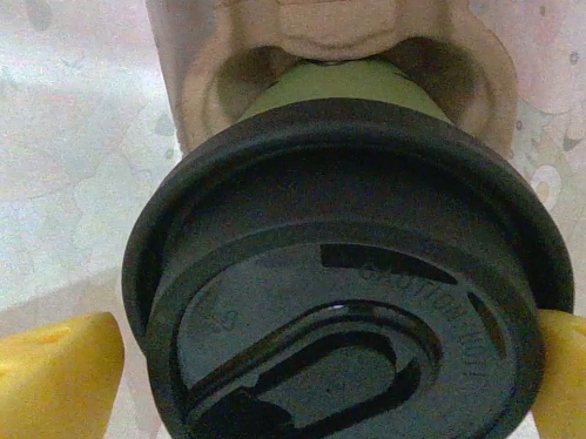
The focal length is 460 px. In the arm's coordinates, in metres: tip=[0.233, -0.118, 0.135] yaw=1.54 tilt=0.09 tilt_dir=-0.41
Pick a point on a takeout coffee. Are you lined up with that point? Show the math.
Takeout coffee: pixel (345, 294)
Going straight down, the gripper lands at: (318, 335)
Gap right in the image: about 0.005 m
Gap up in the image: about 0.023 m
Image right, in the arm's axes = (cos(yaw), sin(yaw)) = (cos(1.54), sin(1.54)) = (0.031, 1.000)
Image up, in the arm's axes = (-sin(yaw), cos(yaw)) = (-1.000, 0.031)
Move = gap right * image right + gap up * image up = 0.005 * (0.031, 1.000) + 0.023 * (-1.000, 0.031) = (-0.023, 0.006) m
Target = tip + move = (0.233, -0.118) + (-0.023, 0.006) = (0.210, -0.112) m
Length of the move = sqrt((-0.023)^2 + 0.006^2) = 0.024 m
Lined up (within 0.02 m)? 0.024 >= 0.02, so no
